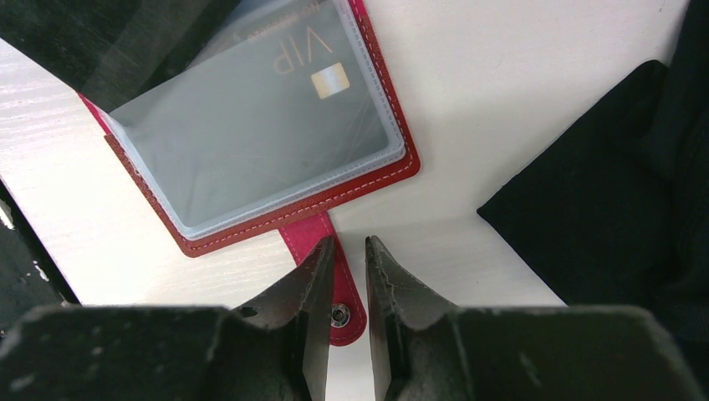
Relative to the black cloth at x=599, y=215, is steering to the left a move toward or away from it?
Away from

To centre the black cloth at x=599, y=215 in view, should the wrist camera pan left or right?
Right

